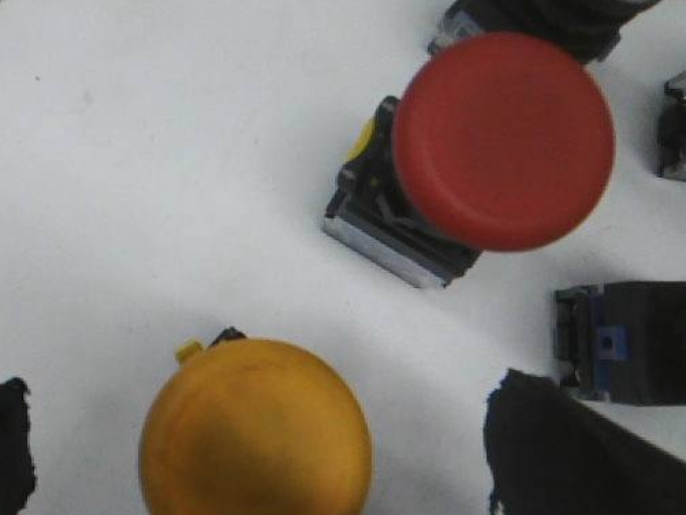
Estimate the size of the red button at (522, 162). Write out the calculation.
Real span ~ 3.8 cm
Edge pixels: (426, 65), (581, 221)
Apparent span = sqrt((581 - 426)**2 + (221 - 65)**2) = 220 px
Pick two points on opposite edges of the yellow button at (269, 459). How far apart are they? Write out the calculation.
Real span ~ 3.8 cm
Edge pixels: (140, 459), (371, 459)
Apparent span = 371 - 140 = 231 px
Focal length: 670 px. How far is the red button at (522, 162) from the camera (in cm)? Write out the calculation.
Distance = focal length * real span / apparent span = 670 * 3.8 / 220 = 11.6 cm
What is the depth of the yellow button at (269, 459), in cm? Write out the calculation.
Distance = focal length * real span / apparent span = 670 * 3.8 / 231 = 11.0 cm
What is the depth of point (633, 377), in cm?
15.5
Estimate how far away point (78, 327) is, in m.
0.181
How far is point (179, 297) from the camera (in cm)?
18.4
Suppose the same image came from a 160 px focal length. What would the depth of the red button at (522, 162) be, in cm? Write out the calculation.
Distance = focal length * real span / apparent span = 160 * 3.8 / 220 = 2.8 cm
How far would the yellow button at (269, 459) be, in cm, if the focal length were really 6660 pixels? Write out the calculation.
Distance = focal length * real span / apparent span = 6660 * 3.8 / 231 = 109.6 cm
